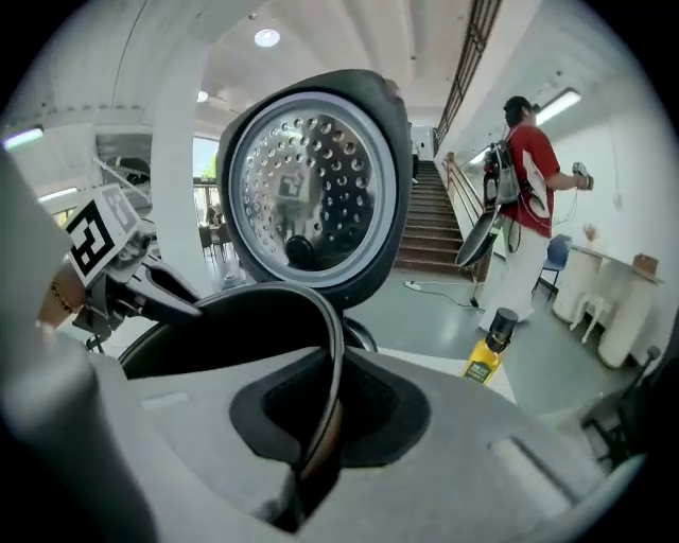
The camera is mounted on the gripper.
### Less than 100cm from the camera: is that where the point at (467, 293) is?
No.

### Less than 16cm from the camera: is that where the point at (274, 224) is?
No.

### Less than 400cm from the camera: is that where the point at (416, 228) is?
Yes.

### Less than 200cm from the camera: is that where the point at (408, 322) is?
Yes.

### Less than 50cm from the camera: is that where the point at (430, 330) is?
No.

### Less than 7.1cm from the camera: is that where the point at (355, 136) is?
No.

